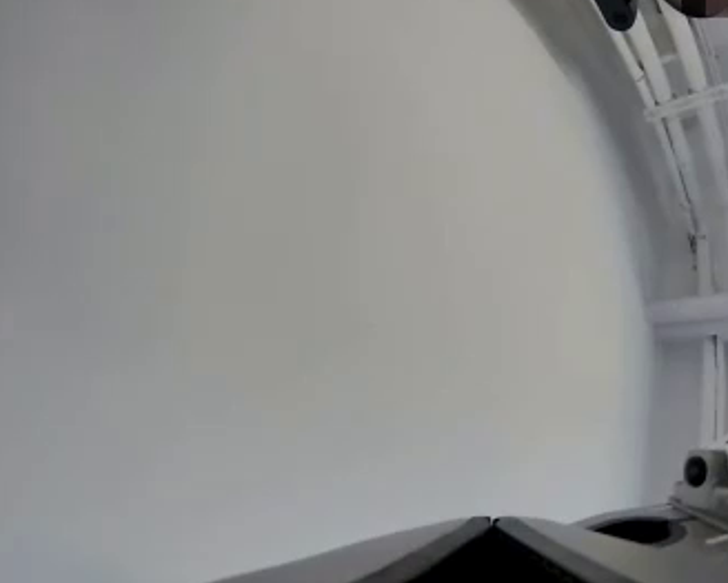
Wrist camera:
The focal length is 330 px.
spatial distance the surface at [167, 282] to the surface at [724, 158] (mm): 2257
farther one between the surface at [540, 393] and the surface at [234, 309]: surface at [540, 393]
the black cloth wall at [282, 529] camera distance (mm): not visible
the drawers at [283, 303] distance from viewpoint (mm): drawers not found
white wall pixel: [211, 218]
